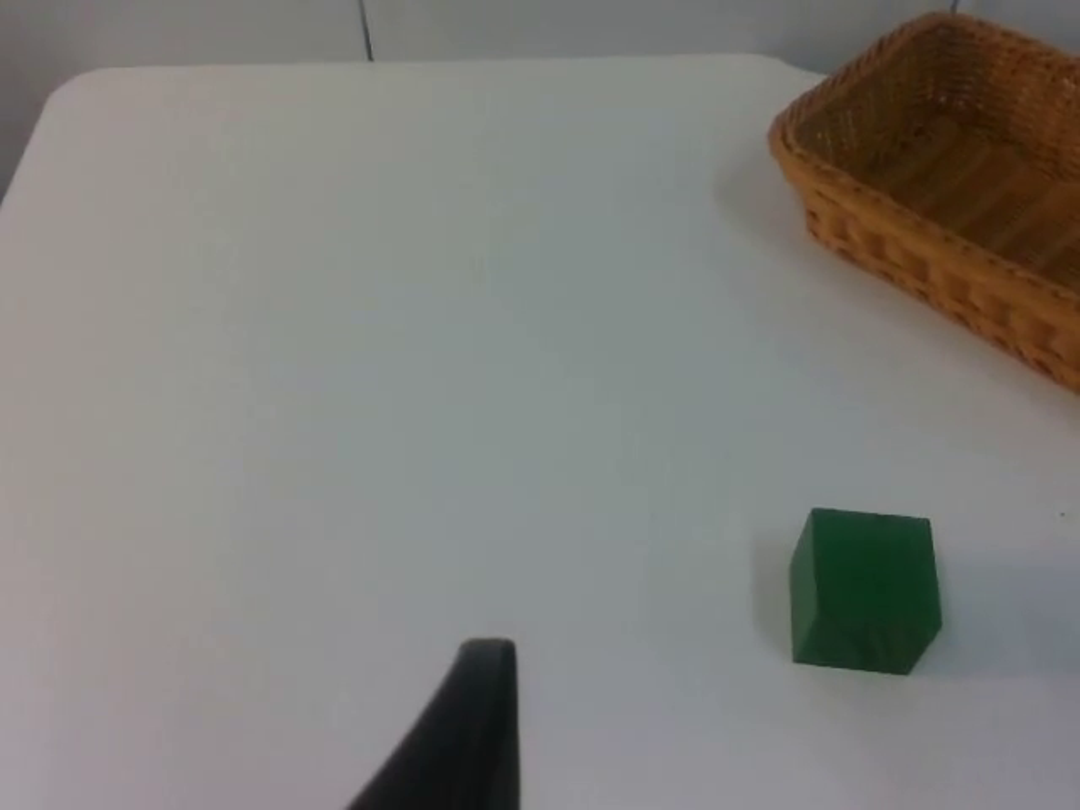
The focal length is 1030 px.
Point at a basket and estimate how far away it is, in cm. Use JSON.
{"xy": [932, 159], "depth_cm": 63.5}
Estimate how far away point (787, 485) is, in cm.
50.0
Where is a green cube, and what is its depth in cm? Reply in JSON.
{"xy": [864, 572], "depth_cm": 41.6}
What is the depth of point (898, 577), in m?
0.414
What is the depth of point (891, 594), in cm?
41.0
